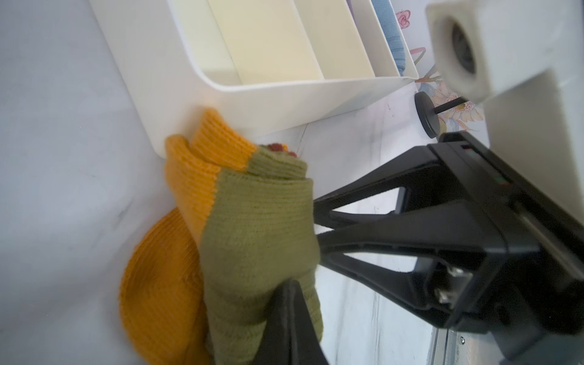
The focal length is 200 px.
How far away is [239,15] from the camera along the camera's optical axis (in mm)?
132

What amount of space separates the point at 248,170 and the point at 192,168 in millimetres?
19

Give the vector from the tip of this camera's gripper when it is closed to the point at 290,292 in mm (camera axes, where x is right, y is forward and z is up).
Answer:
(1, -11, 7)

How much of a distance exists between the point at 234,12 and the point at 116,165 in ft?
0.367

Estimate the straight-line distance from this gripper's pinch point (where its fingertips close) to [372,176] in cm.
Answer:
7.8

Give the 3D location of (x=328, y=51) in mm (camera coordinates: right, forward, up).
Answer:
(33, 171, 99)

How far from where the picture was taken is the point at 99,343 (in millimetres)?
80

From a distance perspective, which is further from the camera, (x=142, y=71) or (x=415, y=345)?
(x=415, y=345)

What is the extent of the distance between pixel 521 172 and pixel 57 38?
0.218m

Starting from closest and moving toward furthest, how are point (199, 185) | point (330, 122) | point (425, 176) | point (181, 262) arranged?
point (199, 185) → point (181, 262) → point (425, 176) → point (330, 122)

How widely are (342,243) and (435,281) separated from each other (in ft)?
0.160

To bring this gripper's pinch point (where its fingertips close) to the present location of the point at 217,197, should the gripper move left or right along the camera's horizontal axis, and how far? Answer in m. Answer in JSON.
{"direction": "left", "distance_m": 0.025}

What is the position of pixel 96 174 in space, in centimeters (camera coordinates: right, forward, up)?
(-8.6, 9.1, 0.1)

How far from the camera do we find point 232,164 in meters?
0.072

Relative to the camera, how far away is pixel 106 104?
0.324ft

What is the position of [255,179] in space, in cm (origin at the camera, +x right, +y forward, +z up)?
(-1.2, 7.4, -0.1)

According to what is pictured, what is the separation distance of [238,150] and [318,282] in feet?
0.429

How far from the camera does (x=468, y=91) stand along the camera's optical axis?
6.7 cm

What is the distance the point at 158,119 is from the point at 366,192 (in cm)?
11.4

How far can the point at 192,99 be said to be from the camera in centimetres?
6.6

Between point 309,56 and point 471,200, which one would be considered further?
point 309,56

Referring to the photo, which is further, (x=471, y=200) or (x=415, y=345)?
(x=415, y=345)

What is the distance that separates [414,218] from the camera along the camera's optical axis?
9.1 cm

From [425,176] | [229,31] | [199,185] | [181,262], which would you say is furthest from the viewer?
[229,31]

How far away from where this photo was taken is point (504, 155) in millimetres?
99

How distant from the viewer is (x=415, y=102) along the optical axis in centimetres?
49.7

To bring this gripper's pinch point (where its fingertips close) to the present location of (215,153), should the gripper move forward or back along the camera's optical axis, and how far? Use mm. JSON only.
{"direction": "back", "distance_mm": 23}
